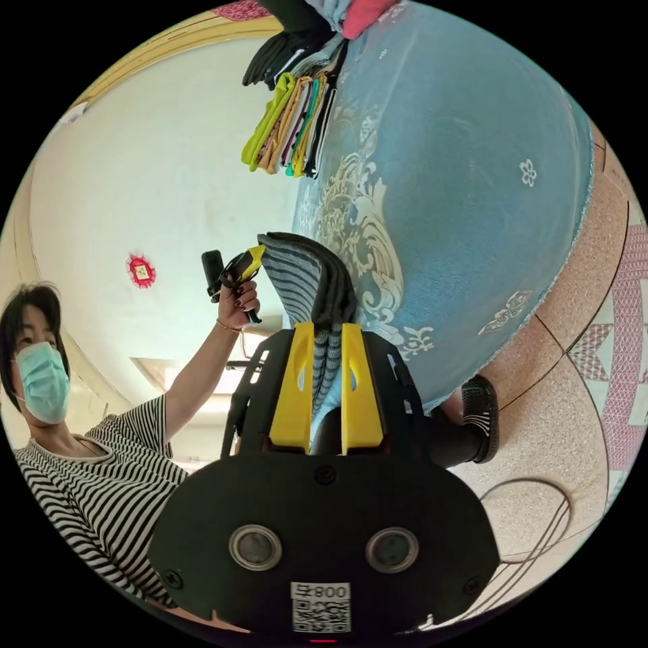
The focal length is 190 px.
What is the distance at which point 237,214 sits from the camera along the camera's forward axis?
0.883 metres

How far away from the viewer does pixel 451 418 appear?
1.922 feet

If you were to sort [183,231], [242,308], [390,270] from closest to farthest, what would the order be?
[390,270] < [242,308] < [183,231]

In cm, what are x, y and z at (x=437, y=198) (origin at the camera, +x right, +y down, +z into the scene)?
(8.5, -9.9, 10.8)

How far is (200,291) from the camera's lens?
114.2cm

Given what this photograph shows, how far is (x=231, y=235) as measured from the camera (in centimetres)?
95.6

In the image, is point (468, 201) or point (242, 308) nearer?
point (468, 201)

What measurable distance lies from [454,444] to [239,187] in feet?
4.444

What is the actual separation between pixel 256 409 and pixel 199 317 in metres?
1.552

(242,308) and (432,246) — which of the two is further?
(242,308)

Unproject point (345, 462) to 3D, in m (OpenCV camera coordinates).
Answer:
(0.006, 0.039, 0.047)

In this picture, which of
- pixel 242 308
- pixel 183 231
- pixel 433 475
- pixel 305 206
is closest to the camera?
pixel 433 475

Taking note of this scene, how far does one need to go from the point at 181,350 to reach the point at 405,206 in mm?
1984

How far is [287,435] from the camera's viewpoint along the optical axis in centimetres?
6.1

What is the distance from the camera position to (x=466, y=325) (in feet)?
0.596

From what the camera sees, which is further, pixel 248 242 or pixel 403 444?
pixel 248 242

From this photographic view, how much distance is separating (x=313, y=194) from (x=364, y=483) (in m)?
0.654

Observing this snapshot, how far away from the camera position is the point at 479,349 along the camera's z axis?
24.4 centimetres

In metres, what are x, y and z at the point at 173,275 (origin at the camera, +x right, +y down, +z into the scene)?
(-1.028, -0.359, 0.996)

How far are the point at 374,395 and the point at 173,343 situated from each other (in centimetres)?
193.1

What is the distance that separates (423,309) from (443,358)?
0.110 m

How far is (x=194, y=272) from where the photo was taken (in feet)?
3.400

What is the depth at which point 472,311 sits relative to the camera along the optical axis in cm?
16.6
